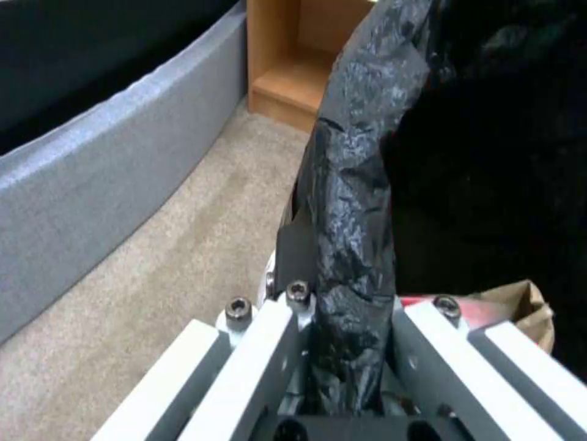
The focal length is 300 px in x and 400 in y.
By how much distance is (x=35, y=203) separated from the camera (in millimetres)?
416

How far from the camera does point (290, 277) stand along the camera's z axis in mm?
101

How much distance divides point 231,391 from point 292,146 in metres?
0.74

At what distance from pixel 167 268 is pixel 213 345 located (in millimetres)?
506

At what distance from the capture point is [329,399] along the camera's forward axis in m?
0.09

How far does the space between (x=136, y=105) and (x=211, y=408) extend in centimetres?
54.9

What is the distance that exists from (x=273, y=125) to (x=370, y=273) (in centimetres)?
77.2

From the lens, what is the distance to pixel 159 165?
59.1cm

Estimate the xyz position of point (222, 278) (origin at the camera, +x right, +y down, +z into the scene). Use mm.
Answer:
(-128, 81, 539)

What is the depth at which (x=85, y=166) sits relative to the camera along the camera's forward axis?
46.1cm

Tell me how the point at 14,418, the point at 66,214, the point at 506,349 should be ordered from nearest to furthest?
1. the point at 506,349
2. the point at 14,418
3. the point at 66,214

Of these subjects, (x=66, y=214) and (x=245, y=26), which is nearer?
(x=66, y=214)

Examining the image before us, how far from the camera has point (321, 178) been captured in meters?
0.10

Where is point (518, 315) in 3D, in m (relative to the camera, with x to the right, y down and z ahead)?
(0.146, 0.047, 0.191)

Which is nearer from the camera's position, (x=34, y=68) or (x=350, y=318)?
(x=350, y=318)

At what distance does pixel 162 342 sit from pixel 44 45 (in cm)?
35.6

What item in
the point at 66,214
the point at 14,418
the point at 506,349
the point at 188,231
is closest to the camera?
the point at 506,349

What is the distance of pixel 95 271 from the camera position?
0.53m

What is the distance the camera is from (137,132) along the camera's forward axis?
1.730ft

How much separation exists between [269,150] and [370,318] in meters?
0.70

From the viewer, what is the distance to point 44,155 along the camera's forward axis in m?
0.42

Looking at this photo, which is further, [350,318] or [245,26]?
[245,26]

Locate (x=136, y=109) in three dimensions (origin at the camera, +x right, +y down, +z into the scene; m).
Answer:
(-0.272, -0.143, 0.514)
